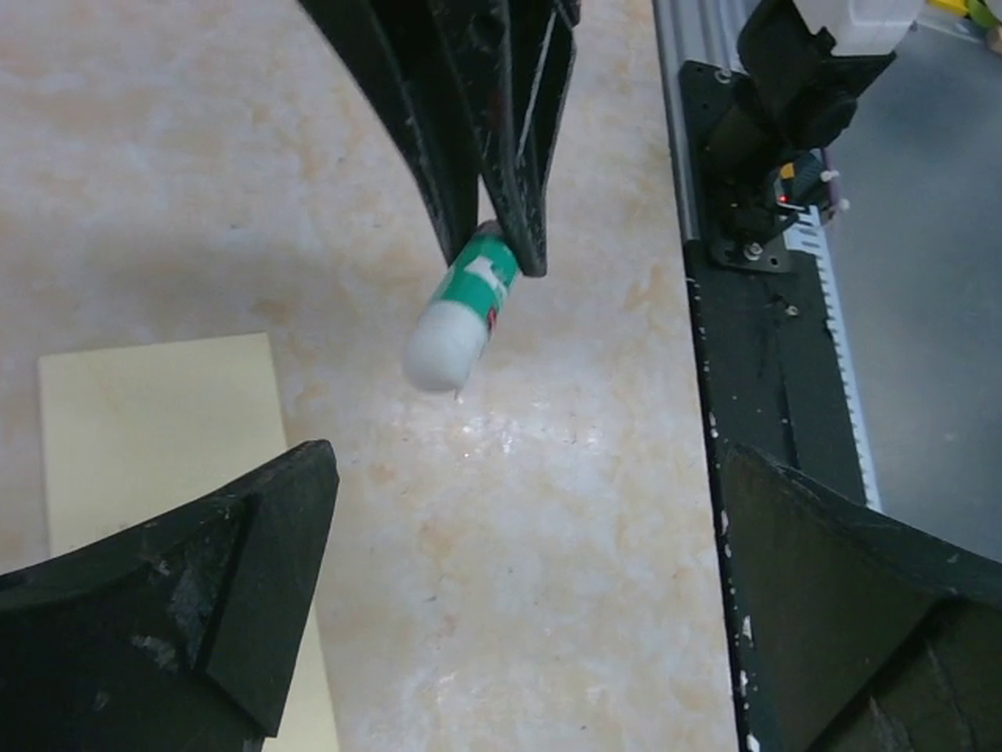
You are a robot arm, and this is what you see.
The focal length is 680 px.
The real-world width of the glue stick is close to 2 centimeters.
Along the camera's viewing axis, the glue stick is 17 centimeters out.
